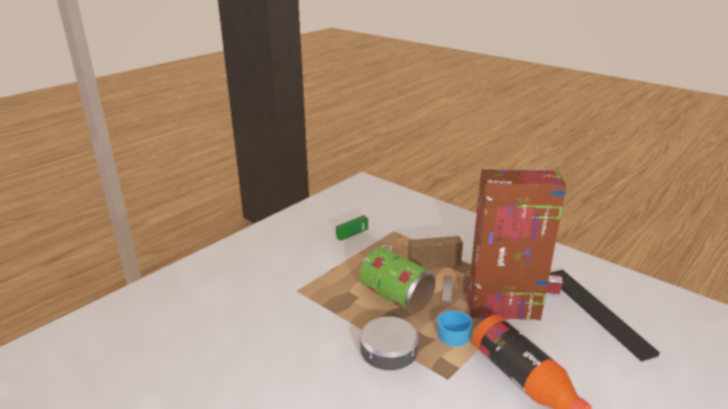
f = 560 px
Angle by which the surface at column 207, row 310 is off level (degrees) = 0
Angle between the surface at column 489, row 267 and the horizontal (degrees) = 90
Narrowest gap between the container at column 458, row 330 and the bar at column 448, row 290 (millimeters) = 51
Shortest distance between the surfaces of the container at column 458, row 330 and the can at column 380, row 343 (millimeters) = 38
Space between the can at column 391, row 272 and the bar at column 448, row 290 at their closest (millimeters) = 19
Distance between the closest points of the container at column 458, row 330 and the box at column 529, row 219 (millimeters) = 25
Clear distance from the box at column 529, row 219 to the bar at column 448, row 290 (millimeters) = 27
